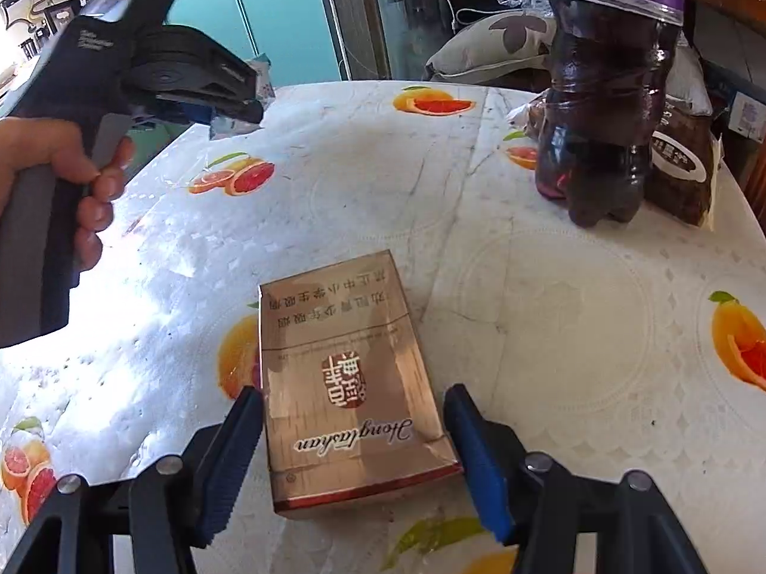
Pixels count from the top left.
- depth at the cigarette pack at (351, 384): 0.111 m.
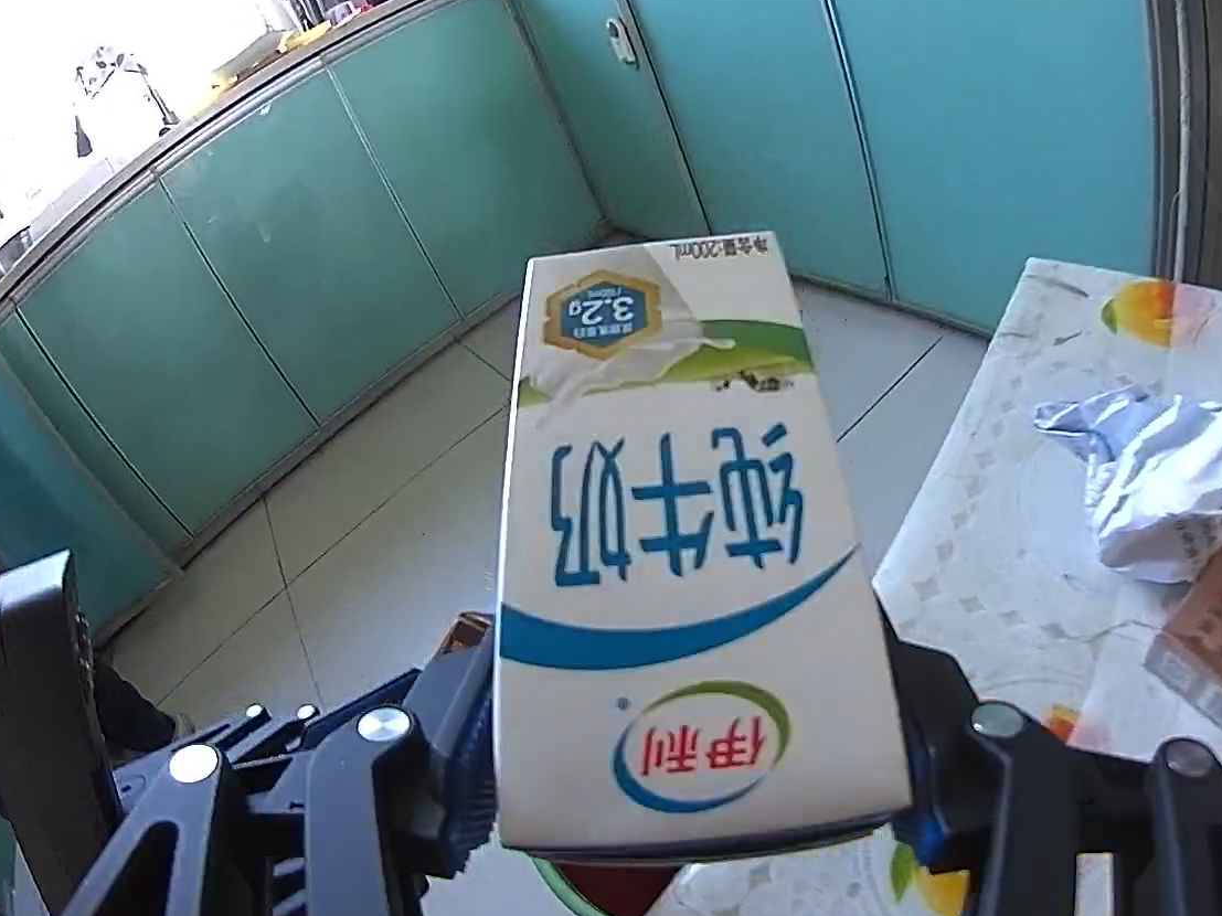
- depth at the crumpled foil wrapper at (1171, 488): 0.147 m.
